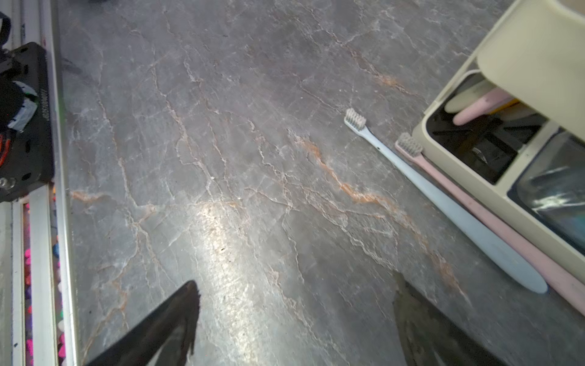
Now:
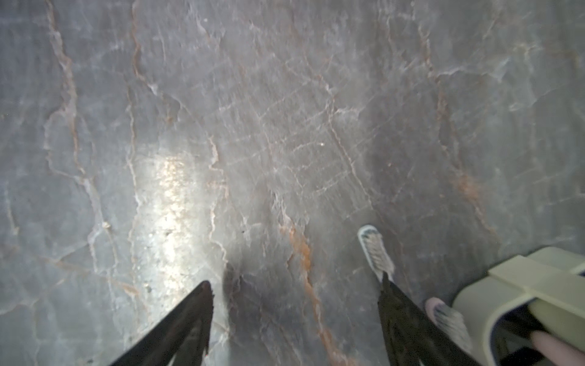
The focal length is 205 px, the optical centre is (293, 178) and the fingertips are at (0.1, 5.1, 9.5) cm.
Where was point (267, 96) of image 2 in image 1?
[267, 91]
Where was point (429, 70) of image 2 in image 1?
[340, 43]
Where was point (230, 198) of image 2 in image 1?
[266, 140]
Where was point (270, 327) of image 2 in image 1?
[311, 194]
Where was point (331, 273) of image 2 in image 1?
[332, 153]
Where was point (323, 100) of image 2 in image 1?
[294, 80]
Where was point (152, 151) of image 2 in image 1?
[224, 137]
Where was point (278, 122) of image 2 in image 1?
[277, 98]
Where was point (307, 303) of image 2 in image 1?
[326, 174]
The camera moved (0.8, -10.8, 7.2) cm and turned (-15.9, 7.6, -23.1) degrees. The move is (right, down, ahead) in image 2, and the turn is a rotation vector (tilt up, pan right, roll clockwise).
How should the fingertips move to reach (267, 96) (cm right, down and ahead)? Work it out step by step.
Same point in image 1: (267, 91)
Lens distortion: small
Corrected for the turn = (267, 91) rotated by (15.9, -7.6, 23.1) degrees = (289, 2)
Disparity in y = 2 - 96 = -94 px
Pixels from centre = 2 - 178 = -176 px
Depth = (focal length * move down - pixels from centre * move ahead) / disparity = (205 * (-10.8) - (-176) * 7.2) / (-94) = (-2214 - (-1267.2)) / (-94) = -946.8 / (-94) = 10.1 cm
Right of the camera ~ -1.3 cm
Down from the camera ~ -3.7 cm
Offset = (right, down, depth) - fingertips = (-1.3, -3.7, 10.1) - (0.1, 5.1, 9.5) = (-1.4, -8.8, 0.6) cm
Between the fingers? no
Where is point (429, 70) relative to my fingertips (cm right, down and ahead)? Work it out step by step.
Same point in image 1: (340, 43)
Lens distortion: small, but non-square pixels can throw off triangulation
Depth by eye ~ 11.5 cm
Right of the camera ~ 7.6 cm
Down from the camera ~ -5.6 cm
Offset = (right, down, depth) - fingertips = (7.6, -5.6, 11.5) - (0.1, 5.1, 9.5) = (7.5, -10.7, 2.0) cm
Between the fingers? no
